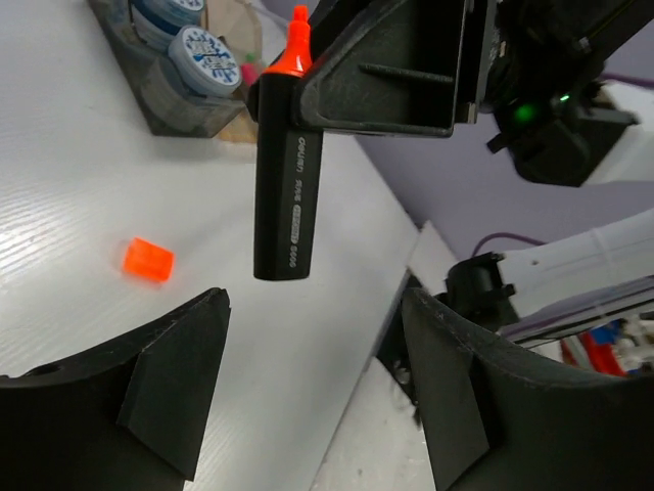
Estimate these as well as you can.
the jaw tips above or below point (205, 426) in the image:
above
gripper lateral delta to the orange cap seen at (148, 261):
0.13 m left
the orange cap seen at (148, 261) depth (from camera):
0.29 m
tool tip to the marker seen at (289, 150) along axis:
0.03 m
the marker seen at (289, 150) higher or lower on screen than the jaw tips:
higher
